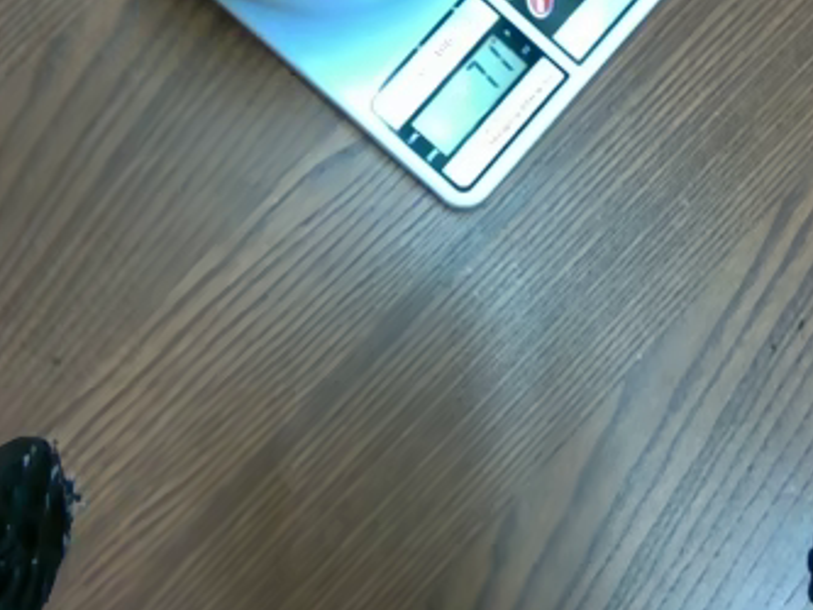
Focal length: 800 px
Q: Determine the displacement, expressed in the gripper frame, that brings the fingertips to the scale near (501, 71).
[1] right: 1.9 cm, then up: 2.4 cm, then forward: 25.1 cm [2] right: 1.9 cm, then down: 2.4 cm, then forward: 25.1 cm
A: 2
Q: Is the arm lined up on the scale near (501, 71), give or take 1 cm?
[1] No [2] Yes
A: 1
